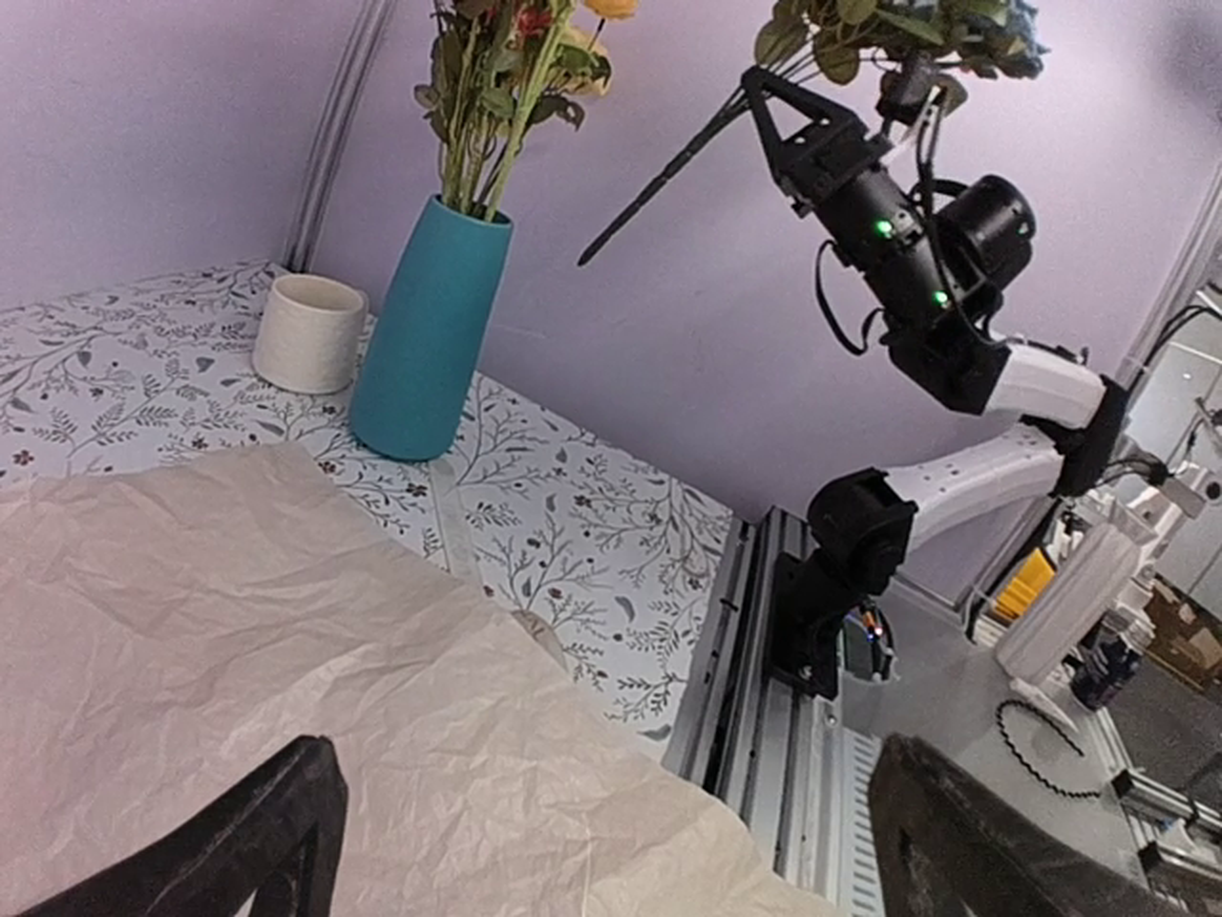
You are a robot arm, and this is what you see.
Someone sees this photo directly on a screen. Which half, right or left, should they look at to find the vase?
Left
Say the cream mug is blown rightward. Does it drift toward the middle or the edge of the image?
The middle
